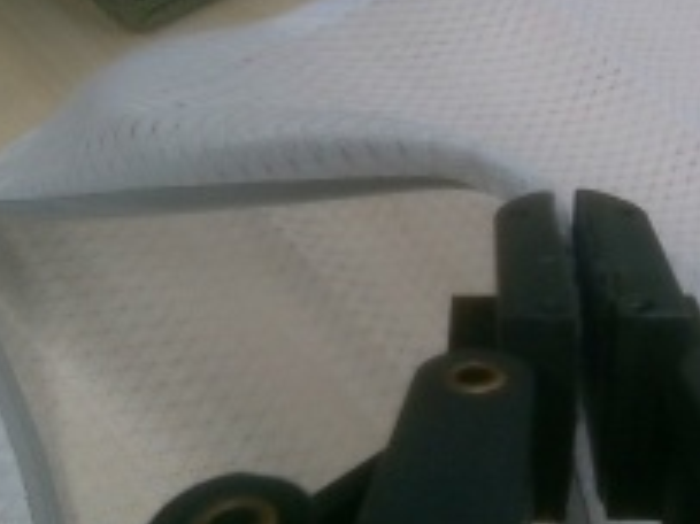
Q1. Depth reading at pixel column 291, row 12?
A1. Approx. 28.8 cm

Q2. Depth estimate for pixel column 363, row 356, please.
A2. Approx. 23.1 cm

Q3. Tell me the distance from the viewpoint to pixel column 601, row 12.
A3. Approx. 29.5 cm

